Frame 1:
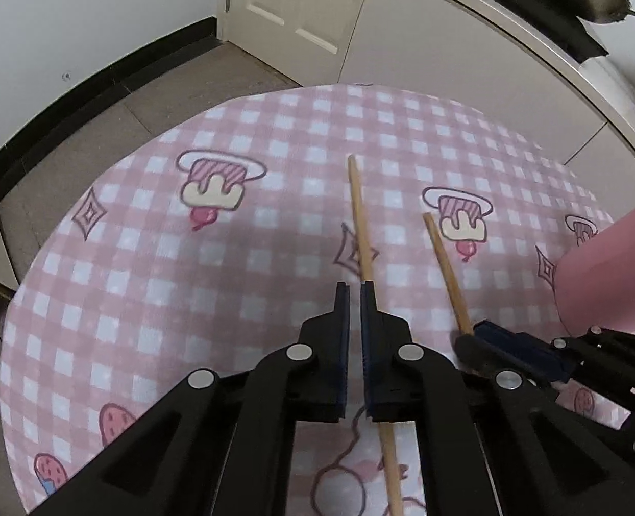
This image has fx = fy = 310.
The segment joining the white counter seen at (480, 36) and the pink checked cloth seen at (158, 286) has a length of 42.3 centimetres.
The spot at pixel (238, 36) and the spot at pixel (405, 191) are 148.6 centimetres apart.
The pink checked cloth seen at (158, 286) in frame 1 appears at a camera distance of 14.1 centimetres.
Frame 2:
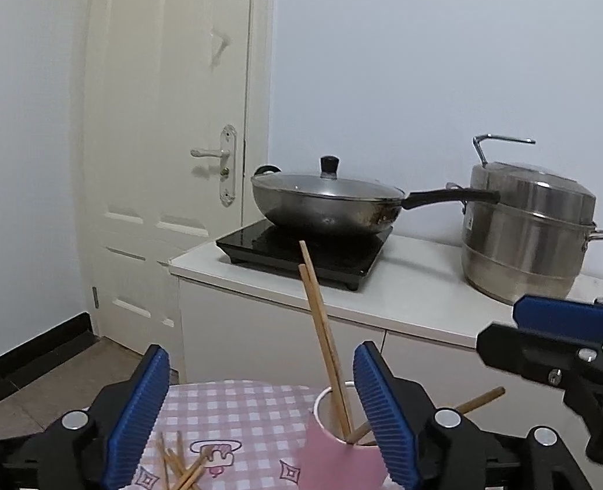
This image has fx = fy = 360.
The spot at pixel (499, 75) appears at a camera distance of 75.6 centimetres.
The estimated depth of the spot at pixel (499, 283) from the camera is 58.1 centimetres.
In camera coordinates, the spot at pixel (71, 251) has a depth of 146.1 centimetres.
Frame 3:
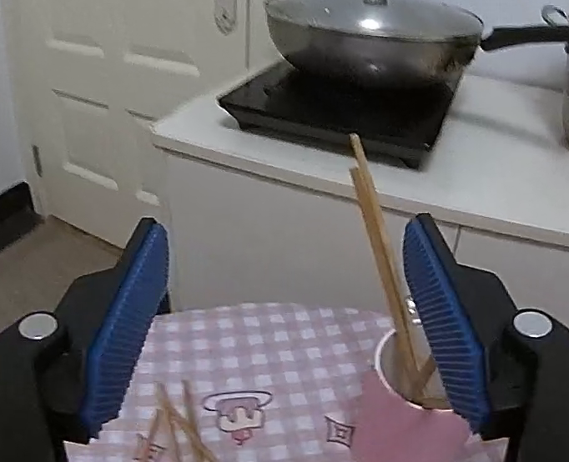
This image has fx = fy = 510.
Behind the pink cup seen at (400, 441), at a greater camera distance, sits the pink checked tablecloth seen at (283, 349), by 15.1 centimetres.
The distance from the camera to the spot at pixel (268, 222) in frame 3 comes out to 64.1 centimetres.
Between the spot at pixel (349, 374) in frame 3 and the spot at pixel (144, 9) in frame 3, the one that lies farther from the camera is the spot at pixel (144, 9) in frame 3.
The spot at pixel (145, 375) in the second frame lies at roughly 9.3 centimetres from the camera.
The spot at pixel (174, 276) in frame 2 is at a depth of 63.5 centimetres.
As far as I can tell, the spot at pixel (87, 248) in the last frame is 165.6 centimetres from the camera.
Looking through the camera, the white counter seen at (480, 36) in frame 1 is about 28.1 centimetres away.
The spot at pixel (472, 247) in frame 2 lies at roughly 63.1 centimetres from the camera.
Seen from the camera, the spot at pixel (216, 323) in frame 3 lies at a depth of 47.7 centimetres.
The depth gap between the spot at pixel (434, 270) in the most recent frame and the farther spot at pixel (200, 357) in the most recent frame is 33.6 centimetres.
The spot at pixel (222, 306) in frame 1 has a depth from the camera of 14.3 centimetres.
